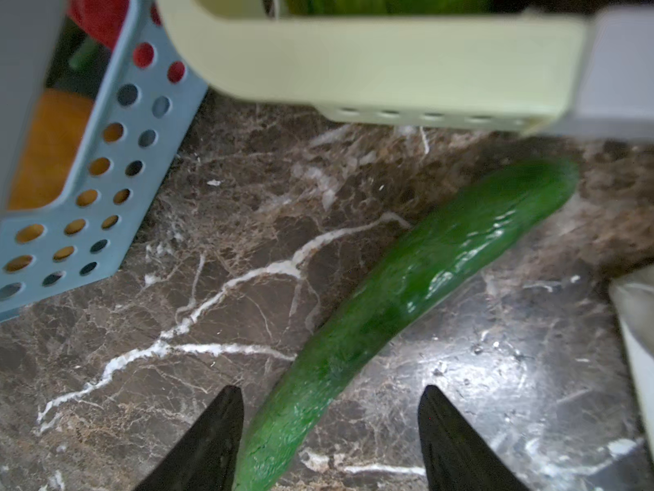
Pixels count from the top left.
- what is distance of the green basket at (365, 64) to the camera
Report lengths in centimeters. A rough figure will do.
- 4 centimeters
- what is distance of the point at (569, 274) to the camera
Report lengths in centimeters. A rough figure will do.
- 11 centimeters
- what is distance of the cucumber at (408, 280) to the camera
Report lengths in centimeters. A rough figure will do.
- 10 centimeters
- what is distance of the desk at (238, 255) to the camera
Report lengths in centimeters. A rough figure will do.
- 14 centimeters
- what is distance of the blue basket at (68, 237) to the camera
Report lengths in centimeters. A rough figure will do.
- 12 centimeters
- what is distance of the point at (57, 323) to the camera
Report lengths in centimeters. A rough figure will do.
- 19 centimeters
